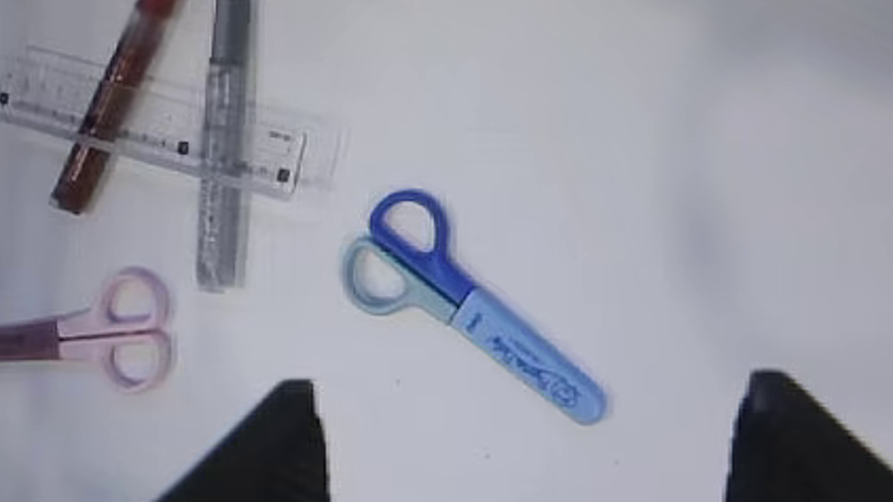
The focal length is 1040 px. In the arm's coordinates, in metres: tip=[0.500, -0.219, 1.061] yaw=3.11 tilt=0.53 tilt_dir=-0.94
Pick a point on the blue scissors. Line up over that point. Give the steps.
Blue scissors: pixel (475, 314)
Where the gripper would land: (763, 243)
Gap right in the picture: about -0.110 m
Gap up in the picture: about -0.028 m
Picture right, in the arm's axes = (cos(yaw), sin(yaw)) = (cos(3.11), sin(3.11)) = (-1.000, 0.032)
Picture up, in the arm's axes = (-sin(yaw), cos(yaw)) = (-0.032, -1.000)
Move = gap right * picture right + gap up * picture up = -0.110 * (-1.000, 0.032) + (-0.028) * (-0.032, -1.000) = (0.111, 0.024) m
New position = tip + move = (0.500, -0.219) + (0.111, 0.024) = (0.611, -0.195) m
Length of the move = sqrt(0.111^2 + 0.024^2) = 0.114 m
Lined up before the move (within 0.02 m)? 0.114 >= 0.02, so no
